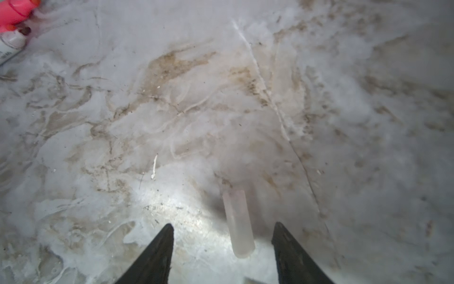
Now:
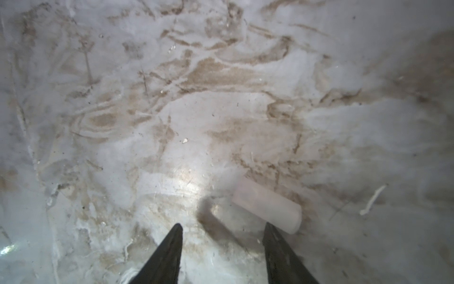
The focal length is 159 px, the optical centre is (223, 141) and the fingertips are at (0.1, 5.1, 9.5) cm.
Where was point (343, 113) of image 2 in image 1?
[126, 120]
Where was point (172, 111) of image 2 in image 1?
[43, 153]
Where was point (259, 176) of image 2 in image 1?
[98, 176]
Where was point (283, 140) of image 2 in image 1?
[103, 148]
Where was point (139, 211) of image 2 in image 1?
[39, 234]
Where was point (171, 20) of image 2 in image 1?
[29, 96]
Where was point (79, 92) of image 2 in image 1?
out of view
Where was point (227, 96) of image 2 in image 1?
[69, 132]
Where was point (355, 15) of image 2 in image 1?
[115, 64]
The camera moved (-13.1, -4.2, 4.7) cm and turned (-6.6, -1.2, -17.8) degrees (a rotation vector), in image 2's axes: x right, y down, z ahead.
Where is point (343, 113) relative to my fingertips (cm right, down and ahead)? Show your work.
Same point in image 1: (126, 120)
Lens distortion: small
Without the rotation = (126, 120) rotated by (6.6, 1.2, 17.8) degrees = (141, 73)
Parallax in x = 141 − 343 = -202 px
Pixels from centre = 141 − 223 = -82 px
Depth = (focal length × move right − pixels from centre × move ahead) ÷ parallax = (159 × (-13.1) − (-82) × 4.7) ÷ (-202) = (-2082.9 − (-385.4)) ÷ (-202) = -1697.5 ÷ (-202) = 8.4 cm
Right of the camera = (x − centre x) × depth ÷ focal length = (343 − 223) × 8.4 ÷ 159 = 6.3 cm
Down from the camera = (y − centre y) × depth ÷ focal length = (113 − 141) × 8.4 ÷ 159 = -1.5 cm
Offset = (right, down, depth) − fingertips = (6.3, -1.5, 8.4) − (0.1, 5.1, 9.5) = (6.2, -6.6, -1.1) cm
If I closed now, would that point be between the fingertips? no
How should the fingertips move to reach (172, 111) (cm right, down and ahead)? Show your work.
Same point in image 1: (43, 153)
Lens distortion: small
Without the rotation = (43, 153) rotated by (6.6, 1.2, 17.8) degrees = (55, 80)
Parallax in x = 55 − 172 = -117 px
Pixels from centre = 55 − 223 = -168 px
Depth = (focal length × move right − pixels from centre × move ahead) ÷ parallax = (159 × (-13.1) − (-168) × 4.7) ÷ (-117) = (-2082.9 − (-789.6)) ÷ (-117) = -1293.3 ÷ (-117) = 11.1 cm
Right of the camera ≈ -3.5 cm
Down from the camera ≈ -1.9 cm
Offset = (right, down, depth) − fingertips = (-3.5, -1.9, 11.1) − (0.1, 5.1, 9.5) = (-3.6, -7.0, 1.6) cm
If I closed now, would that point be between the fingertips? no
